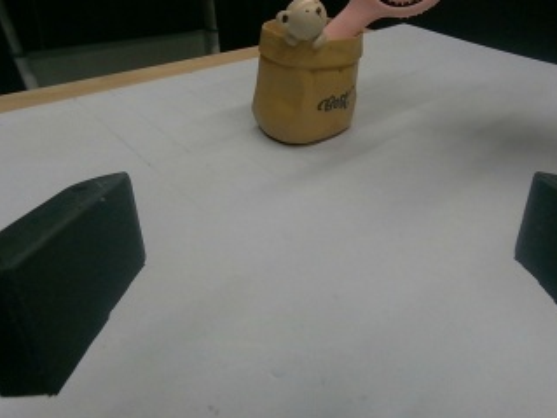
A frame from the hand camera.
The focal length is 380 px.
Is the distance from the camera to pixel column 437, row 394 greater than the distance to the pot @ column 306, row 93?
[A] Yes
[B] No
B

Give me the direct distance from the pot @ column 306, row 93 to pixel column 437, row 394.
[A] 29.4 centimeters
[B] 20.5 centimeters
B

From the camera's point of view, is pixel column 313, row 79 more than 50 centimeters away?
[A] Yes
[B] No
B

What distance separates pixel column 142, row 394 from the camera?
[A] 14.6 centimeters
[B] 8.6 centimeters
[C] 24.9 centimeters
A

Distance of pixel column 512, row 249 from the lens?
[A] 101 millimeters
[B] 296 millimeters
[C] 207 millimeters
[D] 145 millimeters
C

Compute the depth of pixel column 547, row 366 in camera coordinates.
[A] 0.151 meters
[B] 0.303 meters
A

